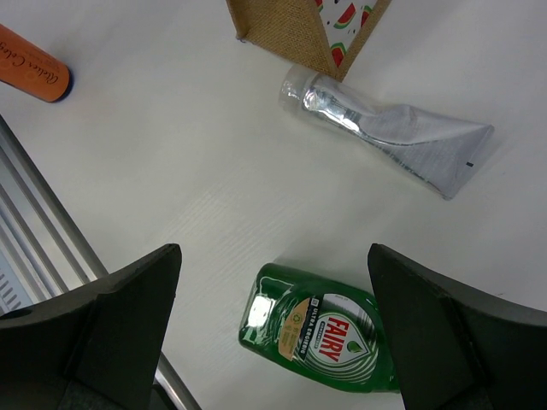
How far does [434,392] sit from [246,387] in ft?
0.98

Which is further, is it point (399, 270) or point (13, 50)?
point (13, 50)

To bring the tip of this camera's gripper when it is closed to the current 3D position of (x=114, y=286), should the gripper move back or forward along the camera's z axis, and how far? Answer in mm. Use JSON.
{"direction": "back", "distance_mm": 53}

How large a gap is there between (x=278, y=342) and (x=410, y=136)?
222 mm

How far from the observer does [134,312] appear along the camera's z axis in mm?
103

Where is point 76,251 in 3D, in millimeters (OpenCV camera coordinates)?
(-243, 52, 403)

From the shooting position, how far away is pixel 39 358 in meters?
0.06

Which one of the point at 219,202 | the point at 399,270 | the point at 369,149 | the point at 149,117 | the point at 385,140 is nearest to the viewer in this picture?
the point at 399,270

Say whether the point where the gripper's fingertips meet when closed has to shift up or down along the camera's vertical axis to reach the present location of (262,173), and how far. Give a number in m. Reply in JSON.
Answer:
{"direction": "up", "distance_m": 0.057}

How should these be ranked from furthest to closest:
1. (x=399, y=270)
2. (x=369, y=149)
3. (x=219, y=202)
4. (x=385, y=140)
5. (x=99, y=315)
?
(x=219, y=202)
(x=369, y=149)
(x=385, y=140)
(x=399, y=270)
(x=99, y=315)

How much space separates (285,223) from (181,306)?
147mm

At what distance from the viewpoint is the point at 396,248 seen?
0.33 metres

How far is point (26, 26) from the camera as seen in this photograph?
45.7 cm

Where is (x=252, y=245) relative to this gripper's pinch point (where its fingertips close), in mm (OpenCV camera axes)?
(-24, 20, 210)

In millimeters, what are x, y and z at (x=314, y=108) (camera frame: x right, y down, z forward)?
(36, -95, 316)

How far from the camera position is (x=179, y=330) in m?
0.36

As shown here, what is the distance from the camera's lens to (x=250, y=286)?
1.163 ft

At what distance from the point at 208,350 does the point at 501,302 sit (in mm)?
330

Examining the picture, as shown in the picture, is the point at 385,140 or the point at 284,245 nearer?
the point at 385,140

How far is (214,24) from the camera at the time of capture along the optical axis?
1.303 ft

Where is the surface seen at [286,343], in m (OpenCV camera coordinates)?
(0.009, 0.119, 0.295)

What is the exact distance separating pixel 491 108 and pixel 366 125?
0.435 ft

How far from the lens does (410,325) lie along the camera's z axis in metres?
0.10

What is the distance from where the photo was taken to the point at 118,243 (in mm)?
392

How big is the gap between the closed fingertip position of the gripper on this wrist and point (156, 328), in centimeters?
5.6

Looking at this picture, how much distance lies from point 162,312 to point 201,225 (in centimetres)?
24.9

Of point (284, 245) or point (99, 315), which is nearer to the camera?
point (99, 315)
